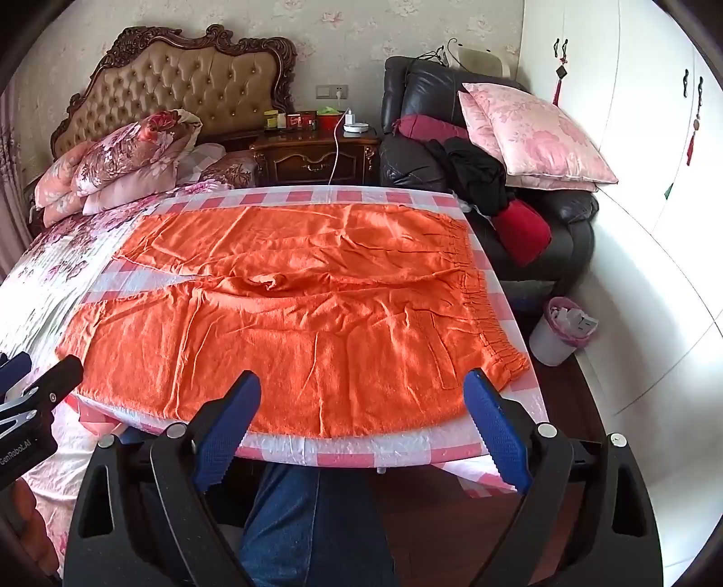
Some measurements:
I'd like to know how much farther the point at column 514, row 159 is than the point at column 328, row 270 from where the camera is.
~34.7 centimeters.
Camera-to-point at column 167, row 356 range?
~29.4 centimeters.
How distant is the point at column 186, row 305 from the point at column 351, row 300?
~24.3 centimeters.
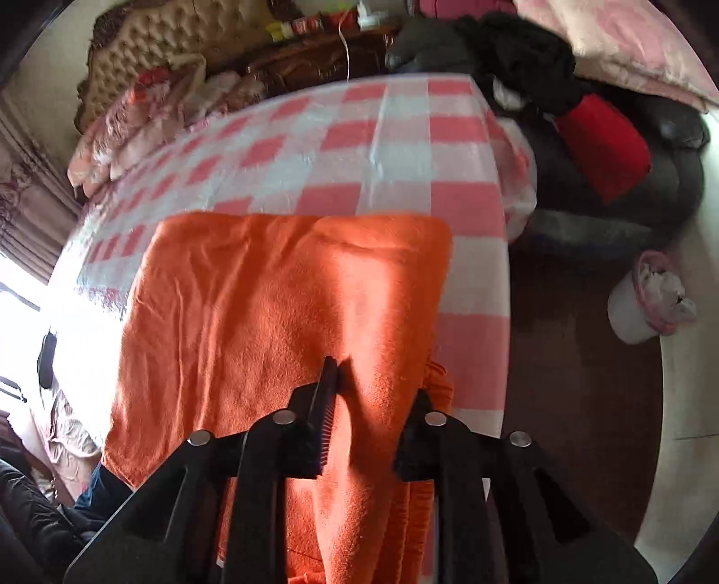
Camera-to-point at column 146, row 429 range?
~14.5 centimeters.
How distant is the point at column 380, row 178 from the point at column 164, row 422?
~25.1 centimeters.
